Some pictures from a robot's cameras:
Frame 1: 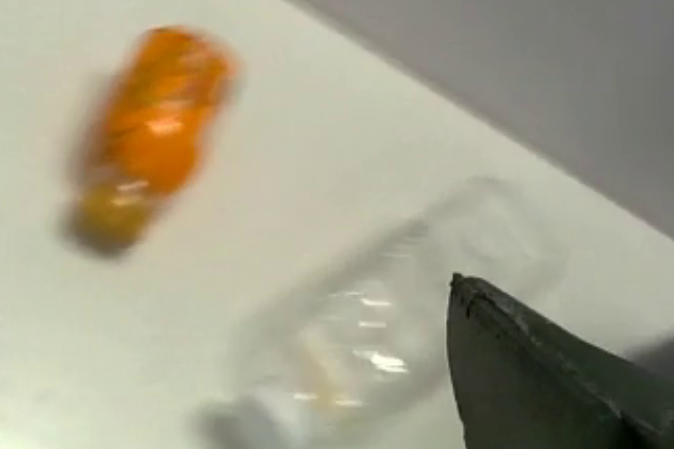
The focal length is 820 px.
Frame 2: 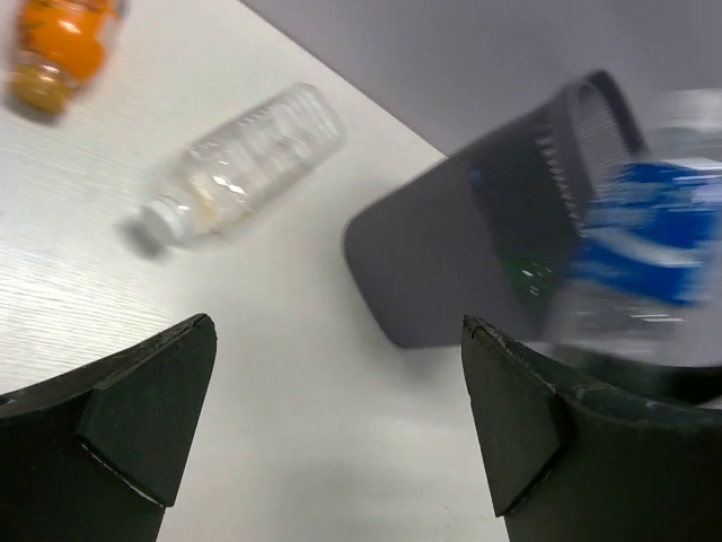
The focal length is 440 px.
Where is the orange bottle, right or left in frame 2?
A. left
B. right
A

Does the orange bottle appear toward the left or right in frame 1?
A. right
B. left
B

